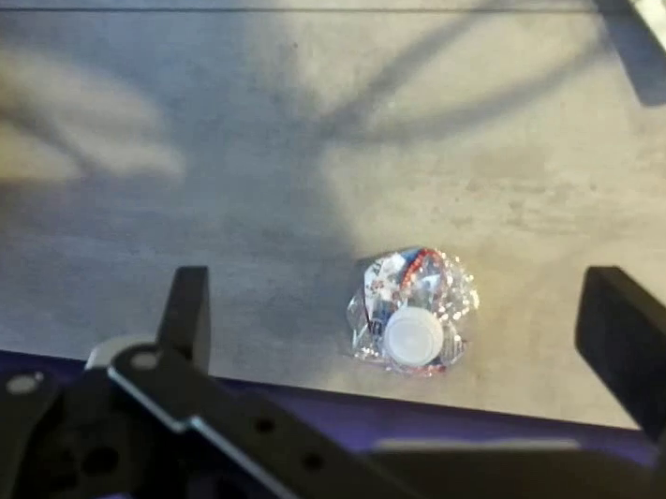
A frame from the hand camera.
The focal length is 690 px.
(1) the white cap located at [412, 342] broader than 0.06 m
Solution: no
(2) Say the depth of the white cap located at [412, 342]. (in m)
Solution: about 0.345 m
